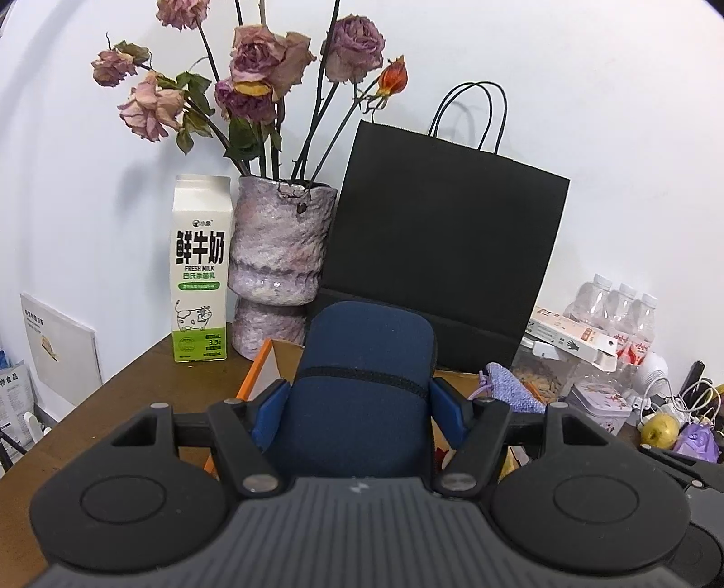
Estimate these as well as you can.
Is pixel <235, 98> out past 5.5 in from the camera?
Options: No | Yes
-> Yes
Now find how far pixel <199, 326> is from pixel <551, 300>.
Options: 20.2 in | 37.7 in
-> 20.2 in
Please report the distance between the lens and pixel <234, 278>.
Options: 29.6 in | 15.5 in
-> 15.5 in
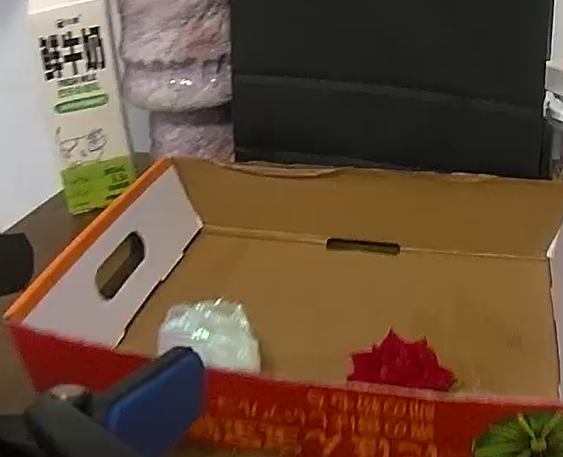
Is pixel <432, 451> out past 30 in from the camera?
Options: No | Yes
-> No
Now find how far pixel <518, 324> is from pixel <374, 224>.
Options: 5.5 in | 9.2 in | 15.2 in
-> 5.5 in
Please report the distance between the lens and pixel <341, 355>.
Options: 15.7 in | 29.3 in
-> 15.7 in
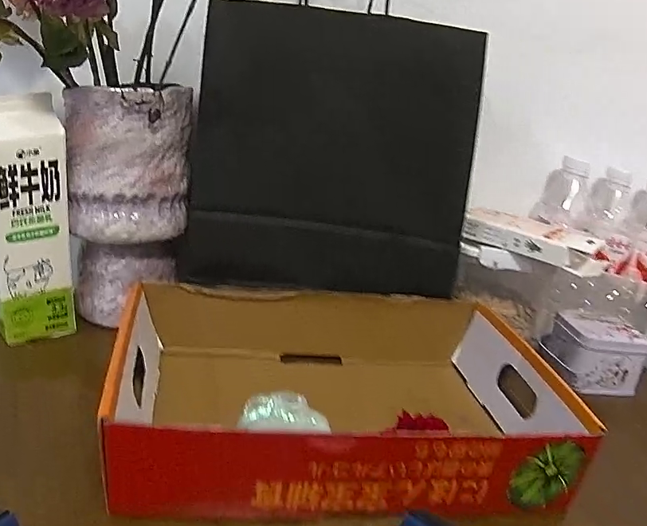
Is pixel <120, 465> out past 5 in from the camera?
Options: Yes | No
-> Yes
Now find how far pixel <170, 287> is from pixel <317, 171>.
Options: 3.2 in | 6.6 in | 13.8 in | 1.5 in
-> 6.6 in
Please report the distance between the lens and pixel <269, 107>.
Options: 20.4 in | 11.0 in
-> 20.4 in
